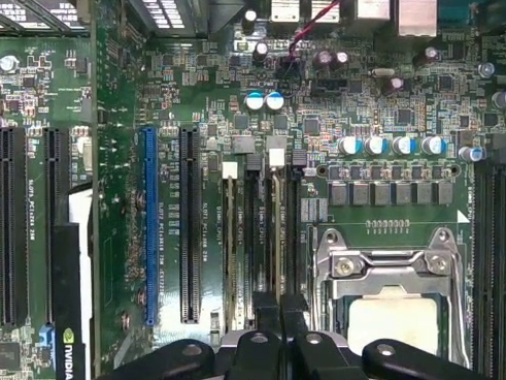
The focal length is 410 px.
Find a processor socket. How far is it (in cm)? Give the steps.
Position in the image: (393, 314)
Endpoints: (313, 297), (464, 297)
Apparent size = 464 − 313 = 151 px
True size ≈ 7.3 cm
Depth = focal length × true size / apparent size = 410 × 7.3 / 151 = 19.8 cm
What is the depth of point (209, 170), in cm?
19.4
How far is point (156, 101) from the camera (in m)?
0.193
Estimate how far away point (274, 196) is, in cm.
19.2
